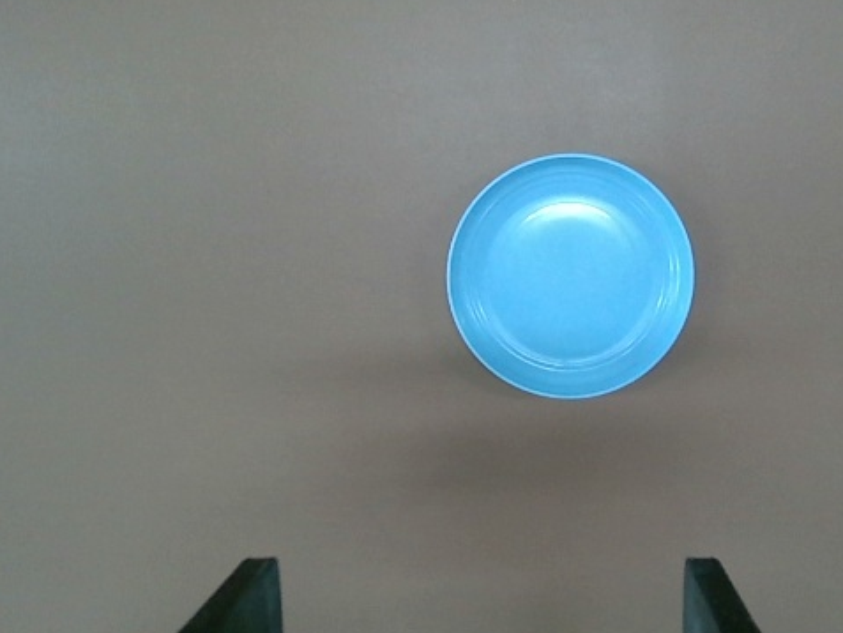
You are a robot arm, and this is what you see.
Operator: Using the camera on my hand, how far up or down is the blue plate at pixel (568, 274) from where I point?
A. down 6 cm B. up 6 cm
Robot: B
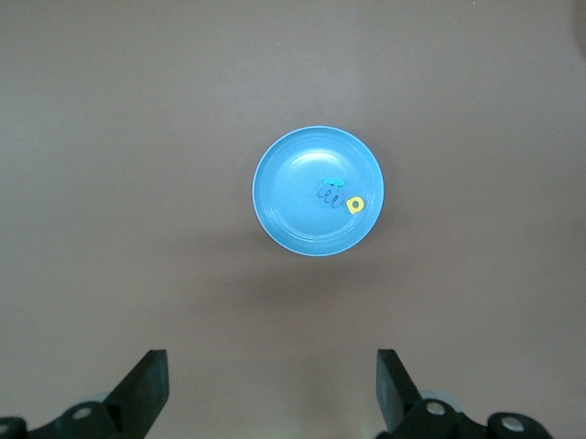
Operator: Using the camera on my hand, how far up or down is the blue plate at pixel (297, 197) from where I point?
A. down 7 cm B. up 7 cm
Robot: B
